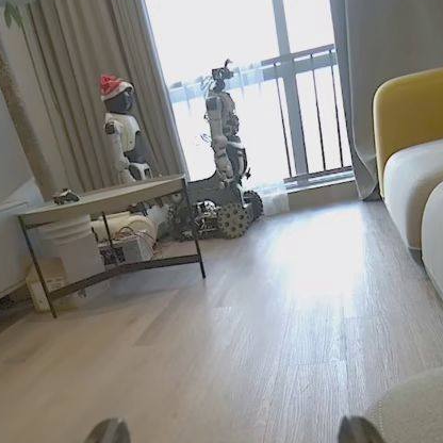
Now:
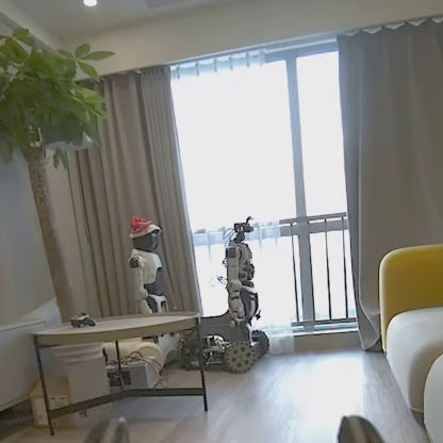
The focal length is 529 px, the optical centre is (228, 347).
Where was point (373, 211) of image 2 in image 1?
[363, 40]
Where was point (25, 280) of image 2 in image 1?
[1, 161]
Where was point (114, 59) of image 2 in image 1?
out of view
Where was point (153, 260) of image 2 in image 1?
[130, 123]
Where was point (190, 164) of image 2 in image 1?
[157, 8]
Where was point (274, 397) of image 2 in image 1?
[271, 257]
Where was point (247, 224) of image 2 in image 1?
[226, 69]
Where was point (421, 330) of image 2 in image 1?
[417, 164]
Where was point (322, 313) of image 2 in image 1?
[315, 164]
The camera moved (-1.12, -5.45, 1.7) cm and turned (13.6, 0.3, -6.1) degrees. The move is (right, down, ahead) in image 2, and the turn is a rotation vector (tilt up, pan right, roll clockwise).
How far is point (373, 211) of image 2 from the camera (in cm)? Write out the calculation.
Match in image 1: (363, 40)
Lens distortion: small
With the camera's turn undone = (363, 40) rotated by (-13.6, -0.3, 6.1) degrees = (370, 204)
Disparity in y = 204 - 211 = -7 px, too small to triangulate
Depth ≈ 345.5 cm
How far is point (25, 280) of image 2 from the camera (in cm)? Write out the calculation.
Match in image 1: (1, 161)
Lens distortion: small
With the camera's turn undone = (1, 161) rotated by (-13.6, -0.3, 6.1) degrees = (24, 272)
Disparity in y = 272 - 280 = -8 px, too small to triangulate
Depth ≈ 301.4 cm
